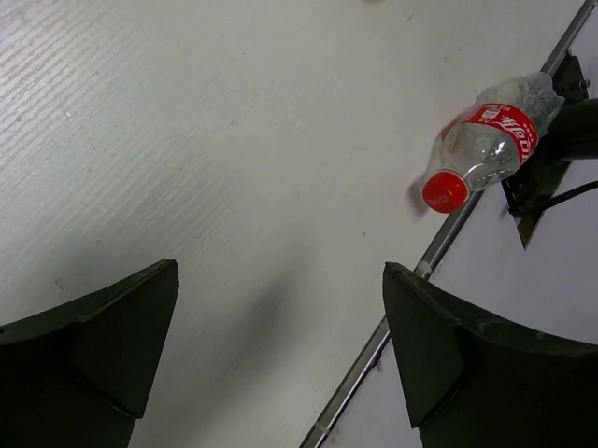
1. Is the gap between the fingertips and the red cap smaller than 8 cm? Write 1 for yes and 0 for no.
0
